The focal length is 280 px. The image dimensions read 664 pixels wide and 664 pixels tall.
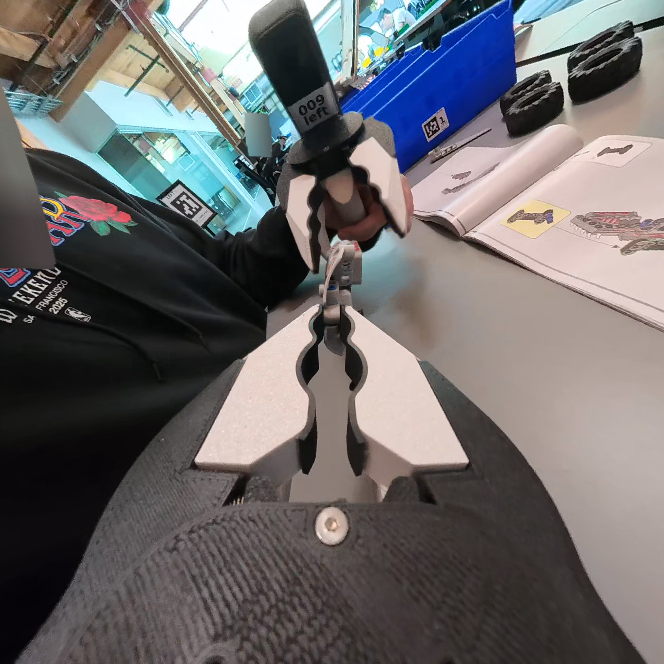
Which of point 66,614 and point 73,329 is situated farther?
point 73,329

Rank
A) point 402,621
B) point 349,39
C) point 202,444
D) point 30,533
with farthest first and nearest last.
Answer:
point 349,39 > point 30,533 > point 202,444 > point 402,621

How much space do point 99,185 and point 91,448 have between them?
1.013 feet

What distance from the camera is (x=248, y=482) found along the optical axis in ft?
0.198

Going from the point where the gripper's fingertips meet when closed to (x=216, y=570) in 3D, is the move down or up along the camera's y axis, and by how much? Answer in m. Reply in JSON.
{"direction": "down", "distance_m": 0.052}

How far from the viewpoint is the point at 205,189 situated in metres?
4.980

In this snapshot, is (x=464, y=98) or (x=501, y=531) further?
(x=464, y=98)

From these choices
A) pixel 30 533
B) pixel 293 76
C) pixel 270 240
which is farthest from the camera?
pixel 270 240

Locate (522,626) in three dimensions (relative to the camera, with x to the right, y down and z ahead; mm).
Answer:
(27, 41, 39)

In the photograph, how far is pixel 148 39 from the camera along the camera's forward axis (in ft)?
11.990

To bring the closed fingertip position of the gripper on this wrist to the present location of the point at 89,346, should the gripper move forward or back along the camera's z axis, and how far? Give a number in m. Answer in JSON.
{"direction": "forward", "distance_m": 0.066}

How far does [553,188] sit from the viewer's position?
23.1 cm

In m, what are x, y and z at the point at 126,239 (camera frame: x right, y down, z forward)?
(-0.218, -0.098, 0.295)

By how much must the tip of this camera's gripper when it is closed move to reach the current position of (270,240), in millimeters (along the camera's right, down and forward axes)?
(-83, -110, 225)

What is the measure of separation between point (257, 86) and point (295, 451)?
21.750ft

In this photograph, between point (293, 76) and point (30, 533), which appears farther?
point (293, 76)

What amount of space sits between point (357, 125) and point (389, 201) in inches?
4.02

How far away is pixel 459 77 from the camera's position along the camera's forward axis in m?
0.424

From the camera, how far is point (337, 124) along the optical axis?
0.247 metres

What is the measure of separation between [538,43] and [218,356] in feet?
2.543

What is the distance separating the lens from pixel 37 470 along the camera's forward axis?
17.2 cm

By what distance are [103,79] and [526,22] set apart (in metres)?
5.633

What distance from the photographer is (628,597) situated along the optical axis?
0.096 meters

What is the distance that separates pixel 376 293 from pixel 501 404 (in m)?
0.177

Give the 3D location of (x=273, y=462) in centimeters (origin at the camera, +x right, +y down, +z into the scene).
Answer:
(-1.4, 3.1, 6.6)

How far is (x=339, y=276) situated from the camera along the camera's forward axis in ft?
0.474

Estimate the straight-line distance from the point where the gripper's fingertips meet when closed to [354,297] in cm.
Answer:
18.0
